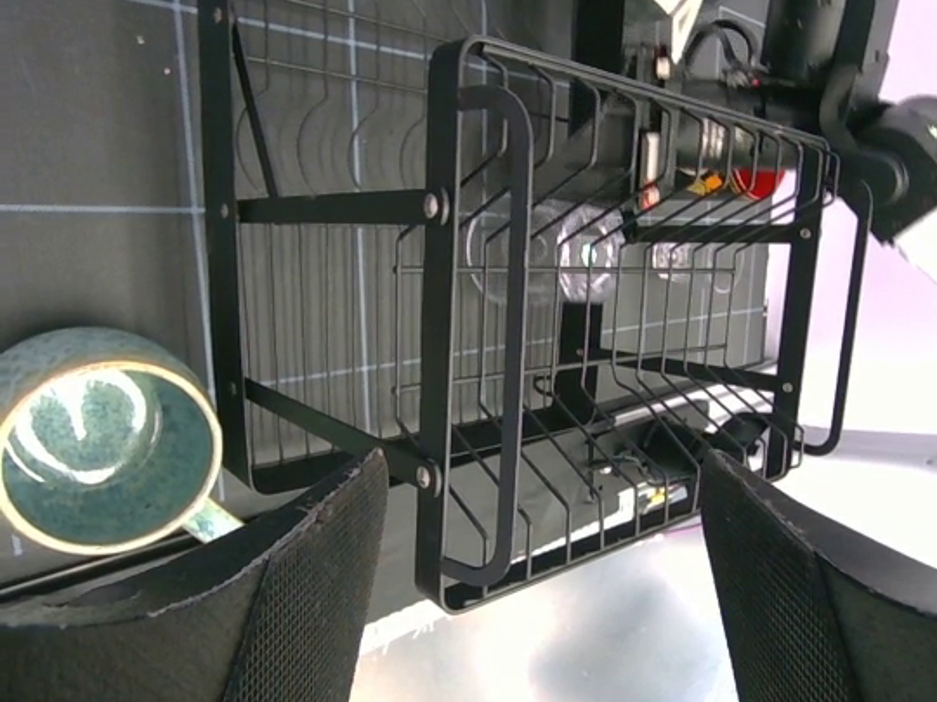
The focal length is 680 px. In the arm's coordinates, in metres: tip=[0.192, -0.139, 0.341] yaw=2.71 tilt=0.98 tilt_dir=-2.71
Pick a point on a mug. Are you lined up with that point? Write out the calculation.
Mug: pixel (110, 427)
Where the gripper would land, going straight down: (135, 325)
Error right in the picture ≈ -0.021 m
Error up in the picture ≈ -0.053 m
Picture right, in the arm's axes = (cos(yaw), sin(yaw)) = (cos(2.71), sin(2.71)) = (-0.908, 0.418)
Picture up, in the arm's axes = (-sin(yaw), cos(yaw)) = (-0.418, -0.908)
Move = error right × picture right + error up × picture up = -0.021 × (-0.908, 0.418) + (-0.053) × (-0.418, -0.908) = (0.041, 0.039) m
Target = tip + move = (0.192, -0.139) + (0.041, 0.039) = (0.233, -0.100) m
Length of the move = √(0.041² + 0.039²) = 0.057 m
Lined up (within 0.02 m)? 0.057 ≥ 0.02, so no
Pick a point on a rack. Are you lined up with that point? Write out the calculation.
Rack: pixel (511, 300)
Where the gripper would land, going straight down: (135, 325)
Error right in the picture ≈ 0.050 m
Error up in the picture ≈ 0.027 m
Picture right, in the arm's axes = (cos(yaw), sin(yaw)) = (cos(2.71), sin(2.71)) = (-0.908, 0.418)
Picture up, in the arm's axes = (-sin(yaw), cos(yaw)) = (-0.418, -0.908)
Move = error right × picture right + error up × picture up = 0.050 × (-0.908, 0.418) + 0.027 × (-0.418, -0.908) = (-0.057, -0.004) m
Target = tip + move = (0.192, -0.139) + (-0.057, -0.004) = (0.135, -0.143) m
Length of the move = √((-0.057)² + (-0.004)²) = 0.057 m
Lined up (within 0.02 m)? 0.057 ≥ 0.02, so no
